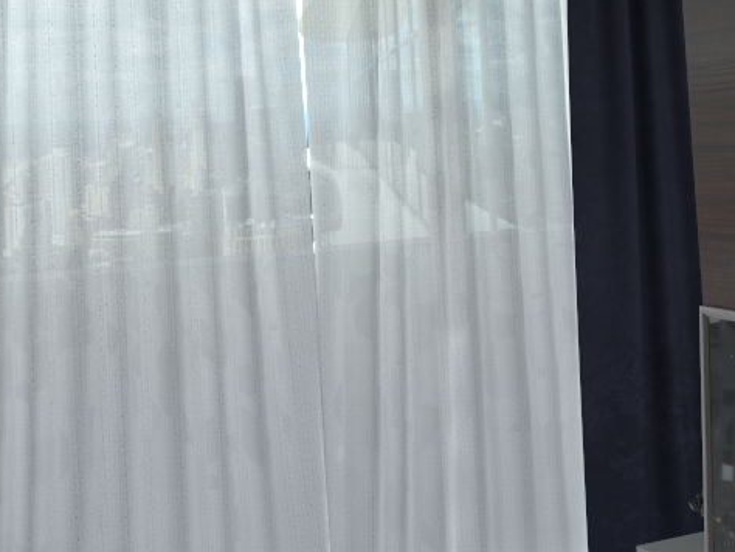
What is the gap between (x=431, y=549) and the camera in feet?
14.9

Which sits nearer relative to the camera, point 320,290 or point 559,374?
point 320,290

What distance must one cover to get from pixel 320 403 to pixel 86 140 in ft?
3.55

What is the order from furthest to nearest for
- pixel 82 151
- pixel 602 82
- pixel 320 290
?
pixel 602 82
pixel 320 290
pixel 82 151

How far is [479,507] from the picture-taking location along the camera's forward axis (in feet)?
15.0

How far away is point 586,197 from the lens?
4637 mm

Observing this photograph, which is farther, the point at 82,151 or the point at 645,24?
the point at 645,24

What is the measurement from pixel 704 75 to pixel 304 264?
1518mm

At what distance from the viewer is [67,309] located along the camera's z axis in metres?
4.13

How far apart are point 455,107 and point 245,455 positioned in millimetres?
1260

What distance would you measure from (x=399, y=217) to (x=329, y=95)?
45 centimetres

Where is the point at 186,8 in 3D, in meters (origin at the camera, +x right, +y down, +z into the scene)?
(-0.55, -0.81, 4.20)

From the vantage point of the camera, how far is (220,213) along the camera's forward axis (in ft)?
14.0

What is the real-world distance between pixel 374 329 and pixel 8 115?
1269 mm

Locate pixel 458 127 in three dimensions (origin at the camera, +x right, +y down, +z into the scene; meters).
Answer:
(0.29, -0.48, 4.49)

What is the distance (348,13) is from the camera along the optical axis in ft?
14.3

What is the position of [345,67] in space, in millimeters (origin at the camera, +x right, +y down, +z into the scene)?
(-76, -664, 4390)

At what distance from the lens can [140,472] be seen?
4262 millimetres

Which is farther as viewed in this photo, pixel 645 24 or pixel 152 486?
pixel 645 24

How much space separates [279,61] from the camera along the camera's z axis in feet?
14.0

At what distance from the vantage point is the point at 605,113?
15.3 ft

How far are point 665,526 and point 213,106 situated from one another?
2.14 meters

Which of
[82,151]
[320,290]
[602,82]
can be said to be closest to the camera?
[82,151]
